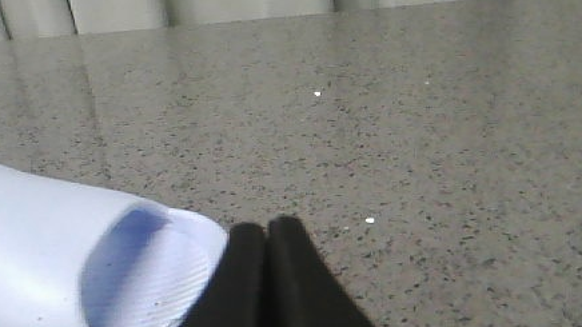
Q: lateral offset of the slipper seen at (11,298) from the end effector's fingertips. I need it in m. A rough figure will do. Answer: left by 0.08 m
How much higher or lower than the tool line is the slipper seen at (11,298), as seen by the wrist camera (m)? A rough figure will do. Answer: down by 0.07 m
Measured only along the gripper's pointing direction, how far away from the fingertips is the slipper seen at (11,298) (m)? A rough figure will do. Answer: approx. 0.08 m
